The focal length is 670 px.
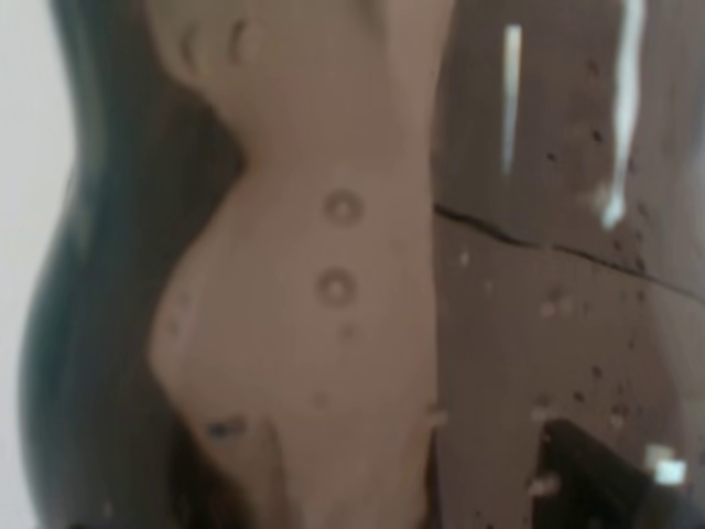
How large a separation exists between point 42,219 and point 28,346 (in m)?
0.035

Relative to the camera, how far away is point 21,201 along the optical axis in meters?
0.180

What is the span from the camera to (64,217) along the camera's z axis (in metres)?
0.190

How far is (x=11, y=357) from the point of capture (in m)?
0.185

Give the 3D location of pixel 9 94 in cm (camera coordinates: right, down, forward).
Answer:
(-8.9, -4.4, 17.5)

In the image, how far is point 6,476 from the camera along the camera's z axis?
0.189 meters

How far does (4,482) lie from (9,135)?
9.6 cm

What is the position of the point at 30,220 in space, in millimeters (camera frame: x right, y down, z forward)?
(-87, -12, 182)

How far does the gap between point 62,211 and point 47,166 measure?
0.013 m

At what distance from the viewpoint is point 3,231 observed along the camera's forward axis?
177mm

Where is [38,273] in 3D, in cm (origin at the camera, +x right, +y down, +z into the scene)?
(-8.7, 0.2, 18.7)

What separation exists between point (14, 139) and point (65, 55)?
2.7cm

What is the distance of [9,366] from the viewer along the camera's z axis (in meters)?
0.185

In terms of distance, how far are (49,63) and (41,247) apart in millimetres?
49

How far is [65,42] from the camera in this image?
182 mm

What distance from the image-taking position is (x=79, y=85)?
7.36 inches

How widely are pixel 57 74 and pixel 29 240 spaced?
46 mm

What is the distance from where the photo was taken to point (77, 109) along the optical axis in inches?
7.39
